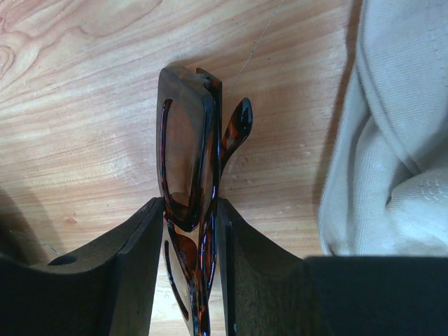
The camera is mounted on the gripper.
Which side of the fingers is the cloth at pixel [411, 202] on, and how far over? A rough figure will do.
right by 0.08 meters

